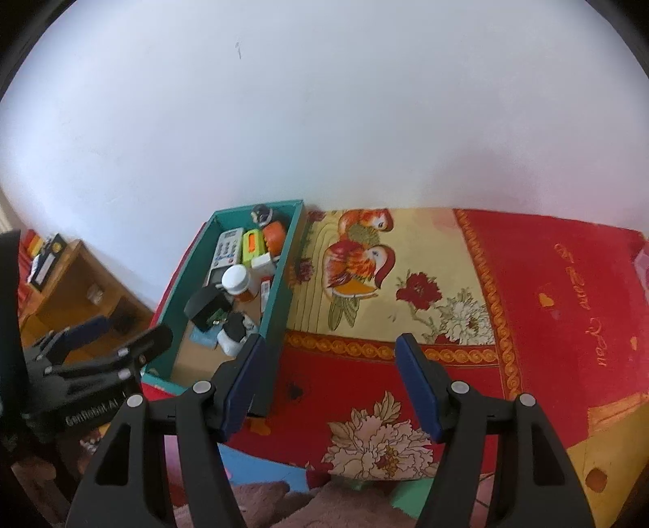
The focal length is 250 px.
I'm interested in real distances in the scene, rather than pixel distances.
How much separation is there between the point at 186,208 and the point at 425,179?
19.33 inches

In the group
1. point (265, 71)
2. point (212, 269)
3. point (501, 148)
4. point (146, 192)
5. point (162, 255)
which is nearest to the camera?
point (265, 71)

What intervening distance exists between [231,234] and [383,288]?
291 millimetres

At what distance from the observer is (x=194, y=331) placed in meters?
0.334

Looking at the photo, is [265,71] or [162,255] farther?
[162,255]

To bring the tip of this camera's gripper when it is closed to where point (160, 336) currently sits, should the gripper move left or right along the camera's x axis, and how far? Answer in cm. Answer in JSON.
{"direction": "left", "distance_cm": 11.5}

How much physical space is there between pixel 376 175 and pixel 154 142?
0.423m

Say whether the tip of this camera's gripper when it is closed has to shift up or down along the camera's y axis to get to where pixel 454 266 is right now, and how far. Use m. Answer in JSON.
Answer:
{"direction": "up", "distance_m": 0.045}

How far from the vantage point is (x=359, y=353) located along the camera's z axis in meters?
0.279

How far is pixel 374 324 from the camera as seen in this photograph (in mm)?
298

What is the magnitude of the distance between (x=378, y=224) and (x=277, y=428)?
33.0cm

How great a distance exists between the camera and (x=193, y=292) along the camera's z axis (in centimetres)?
37.0

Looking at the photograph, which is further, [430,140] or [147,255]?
[147,255]

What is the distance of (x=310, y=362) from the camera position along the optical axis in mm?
284

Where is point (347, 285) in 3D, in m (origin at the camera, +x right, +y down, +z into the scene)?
(0.025, 0.018, 0.340)

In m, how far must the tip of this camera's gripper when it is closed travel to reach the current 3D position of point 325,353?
0.169

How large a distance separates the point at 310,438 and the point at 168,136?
0.519 meters

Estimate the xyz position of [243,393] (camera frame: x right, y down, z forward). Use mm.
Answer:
(-32, 45, 81)

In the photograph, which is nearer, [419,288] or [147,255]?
[419,288]

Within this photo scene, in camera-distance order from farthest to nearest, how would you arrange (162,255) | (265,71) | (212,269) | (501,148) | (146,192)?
(162,255), (146,192), (212,269), (501,148), (265,71)

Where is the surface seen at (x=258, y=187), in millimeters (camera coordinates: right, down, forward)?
(-128, -154, 422)

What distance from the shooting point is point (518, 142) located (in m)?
0.255

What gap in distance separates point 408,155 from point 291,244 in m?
0.218

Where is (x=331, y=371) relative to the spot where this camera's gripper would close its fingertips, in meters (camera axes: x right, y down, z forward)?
(0.001, 0.077, 0.143)

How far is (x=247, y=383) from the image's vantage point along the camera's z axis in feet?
0.285

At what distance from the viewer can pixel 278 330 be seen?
0.299 m

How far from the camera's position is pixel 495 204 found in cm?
35.7
